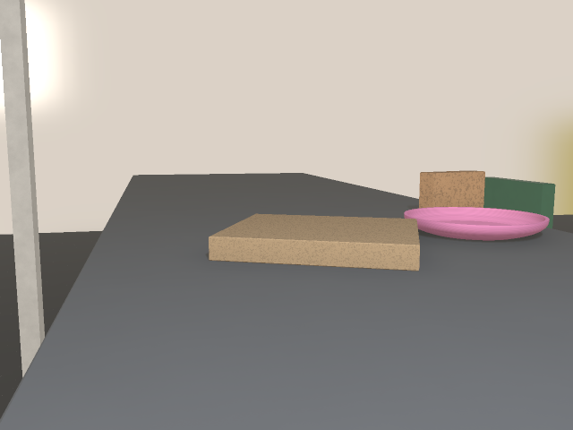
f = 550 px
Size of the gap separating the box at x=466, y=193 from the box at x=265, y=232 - 0.17 metres
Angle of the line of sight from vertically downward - 82 degrees
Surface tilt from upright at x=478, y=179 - 0 degrees
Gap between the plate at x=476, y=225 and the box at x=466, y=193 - 0.03 metres
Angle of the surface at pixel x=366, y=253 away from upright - 0 degrees
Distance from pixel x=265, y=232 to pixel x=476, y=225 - 0.23 metres
